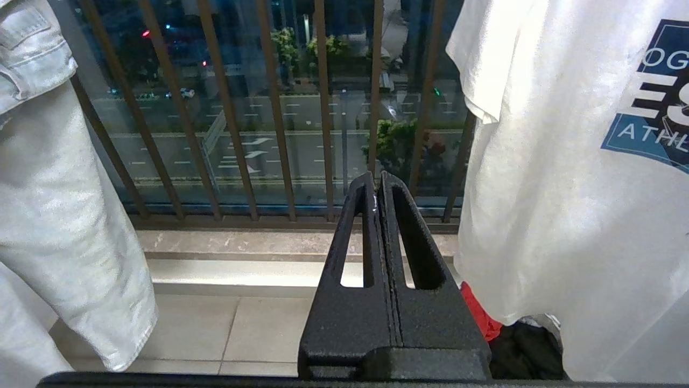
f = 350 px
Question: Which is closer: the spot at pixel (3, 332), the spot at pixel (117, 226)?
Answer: spot at pixel (3, 332)

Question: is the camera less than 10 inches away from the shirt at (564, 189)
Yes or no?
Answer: No.

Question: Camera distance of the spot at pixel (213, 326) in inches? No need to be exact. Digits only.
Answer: 46

